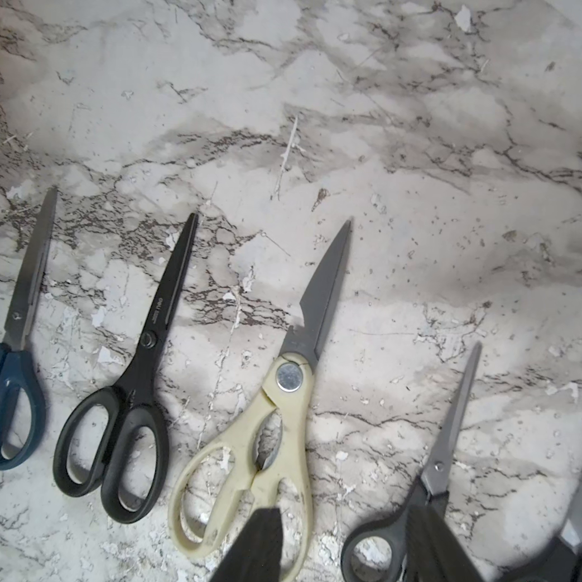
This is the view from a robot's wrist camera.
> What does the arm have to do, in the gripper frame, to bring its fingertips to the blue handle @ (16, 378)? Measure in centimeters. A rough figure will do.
The TCP reaches the blue handle @ (16, 378) after a tool-frame translation of 20 centimeters to the left, 5 centimeters down and 13 centimeters forward.
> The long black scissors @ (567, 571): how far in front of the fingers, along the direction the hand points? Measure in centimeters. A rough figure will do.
Approximately 5 centimeters.
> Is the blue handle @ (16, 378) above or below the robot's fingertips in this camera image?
In the camera image, the blue handle @ (16, 378) is above the robot's fingertips.
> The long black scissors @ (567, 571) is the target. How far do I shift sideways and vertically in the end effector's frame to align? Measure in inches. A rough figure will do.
It's 4 inches to the right and 4 inches down.
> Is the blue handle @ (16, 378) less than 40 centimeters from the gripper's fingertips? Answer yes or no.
Yes
